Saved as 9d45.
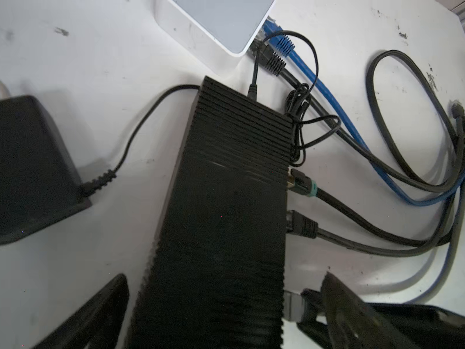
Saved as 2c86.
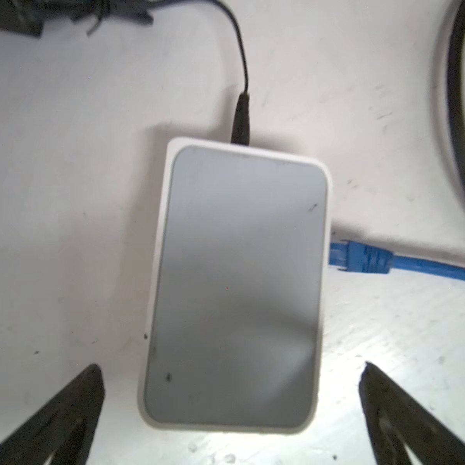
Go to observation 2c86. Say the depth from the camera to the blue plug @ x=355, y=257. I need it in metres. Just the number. 0.115
